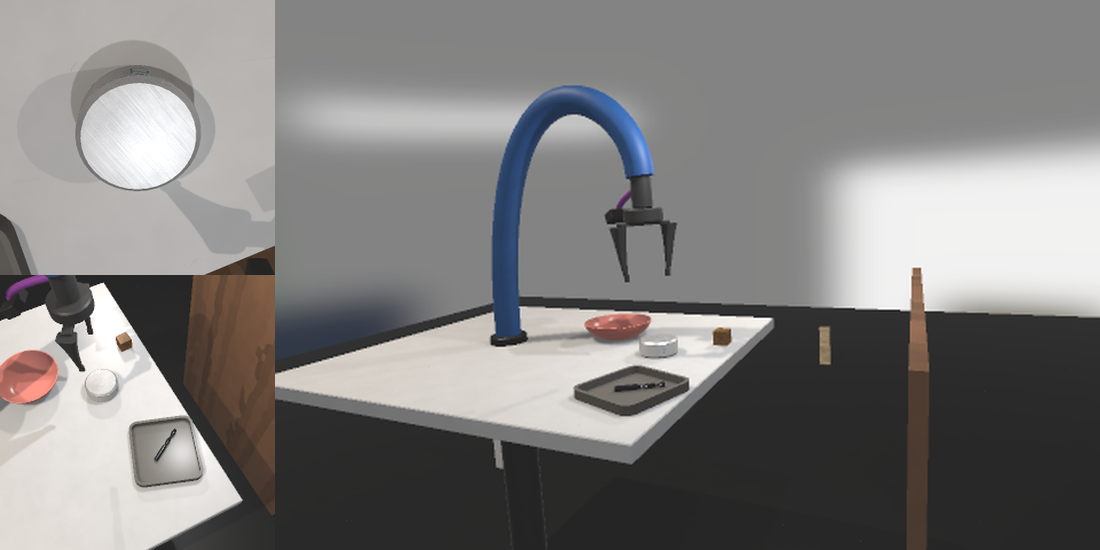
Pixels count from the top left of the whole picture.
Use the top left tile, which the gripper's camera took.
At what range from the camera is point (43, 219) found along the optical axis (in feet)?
1.123

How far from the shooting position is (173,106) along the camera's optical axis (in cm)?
27.0

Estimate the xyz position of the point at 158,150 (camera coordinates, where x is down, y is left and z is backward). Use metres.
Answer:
(0.009, -0.014, -0.282)

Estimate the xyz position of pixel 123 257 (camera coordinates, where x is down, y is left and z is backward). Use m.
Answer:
(0.105, 0.012, -0.360)

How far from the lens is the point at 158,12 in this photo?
0.921 ft

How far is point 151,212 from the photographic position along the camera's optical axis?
343 mm

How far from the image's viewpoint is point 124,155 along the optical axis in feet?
0.927

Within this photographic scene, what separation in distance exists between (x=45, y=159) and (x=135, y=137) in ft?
0.277

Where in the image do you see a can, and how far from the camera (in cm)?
[137, 129], 27.5 cm

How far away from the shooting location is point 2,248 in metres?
0.349

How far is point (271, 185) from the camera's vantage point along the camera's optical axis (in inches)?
13.24

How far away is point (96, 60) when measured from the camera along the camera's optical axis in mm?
292
